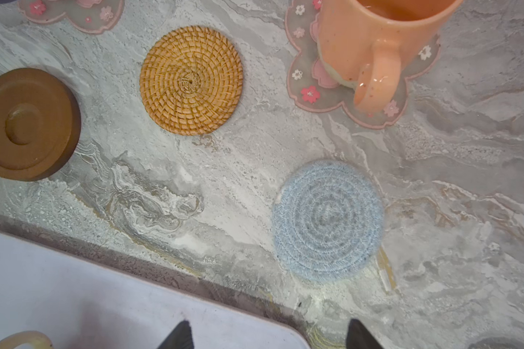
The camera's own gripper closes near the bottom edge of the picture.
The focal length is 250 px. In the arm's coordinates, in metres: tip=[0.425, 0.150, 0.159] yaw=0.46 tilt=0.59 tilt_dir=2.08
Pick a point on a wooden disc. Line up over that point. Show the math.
Wooden disc: at (25, 122)
Going straight down, the gripper lands at: (271, 271)
Gap right in the image ~ -0.258 m
Gap up in the image ~ 0.139 m
Image right, in the arm's axes = (cos(yaw), sin(yaw)) = (cos(0.46), sin(0.46)) = (0.896, 0.444)
Image up, in the arm's axes = (-sin(yaw), cos(yaw)) = (-0.444, 0.896)
Move = gap right * image right + gap up * image up = -0.258 * (0.896, 0.444) + 0.139 * (-0.444, 0.896) = (-0.293, 0.010) m
Target = tip + move = (0.425, 0.150) + (-0.293, 0.010) = (0.132, 0.160) m
Distance to move = sqrt((-0.293)**2 + 0.010**2) = 0.293 m
Lined up to begin with (within 0.02 m)? 0.293 >= 0.02, so no
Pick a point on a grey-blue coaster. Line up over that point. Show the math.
Grey-blue coaster: at (327, 209)
Going straight down, the gripper lands at: (271, 271)
Gap right in the image ~ 0.053 m
Gap up in the image ~ 0.056 m
Image right, in the arm's axes = (cos(yaw), sin(yaw)) = (cos(0.46), sin(0.46)) = (0.896, 0.444)
Image up, in the arm's axes = (-sin(yaw), cos(yaw)) = (-0.444, 0.896)
Move = gap right * image right + gap up * image up = 0.053 * (0.896, 0.444) + 0.056 * (-0.444, 0.896) = (0.023, 0.074) m
Target = tip + move = (0.425, 0.150) + (0.023, 0.074) = (0.448, 0.224) m
Distance to move = sqrt(0.023**2 + 0.074**2) = 0.077 m
Lined up to begin with (within 0.02 m)? 0.077 >= 0.02, so no
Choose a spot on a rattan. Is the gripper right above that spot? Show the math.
Rattan: at (191, 78)
Going straight down, the gripper lands at: (271, 271)
Gap right in the image ~ -0.083 m
Gap up in the image ~ 0.179 m
Image right, in the arm's axes = (cos(yaw), sin(yaw)) = (cos(0.46), sin(0.46)) = (0.896, 0.444)
Image up, in the arm's axes = (-sin(yaw), cos(yaw)) = (-0.444, 0.896)
Move = gap right * image right + gap up * image up = -0.083 * (0.896, 0.444) + 0.179 * (-0.444, 0.896) = (-0.154, 0.124) m
Target = tip + move = (0.425, 0.150) + (-0.154, 0.124) = (0.271, 0.274) m
Distance to move = sqrt((-0.154)**2 + 0.124**2) = 0.198 m
Lined up (within 0.02 m)? 0.198 >= 0.02, so no
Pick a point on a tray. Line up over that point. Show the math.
Tray: at (3, 286)
Going straight down, the gripper lands at: (271, 271)
Gap right in the image ~ -0.270 m
Gap up in the image ~ -0.018 m
Image right, in the arm's axes = (cos(yaw), sin(yaw)) = (cos(0.46), sin(0.46)) = (0.896, 0.444)
Image up, in the arm's axes = (-sin(yaw), cos(yaw)) = (-0.444, 0.896)
Move = gap right * image right + gap up * image up = -0.270 * (0.896, 0.444) + (-0.018) * (-0.444, 0.896) = (-0.234, -0.136) m
Target = tip + move = (0.425, 0.150) + (-0.234, -0.136) = (0.191, 0.014) m
Distance to move = sqrt((-0.234)**2 + (-0.136)**2) = 0.271 m
Lined up to begin with (within 0.02 m)? 0.271 >= 0.02, so no
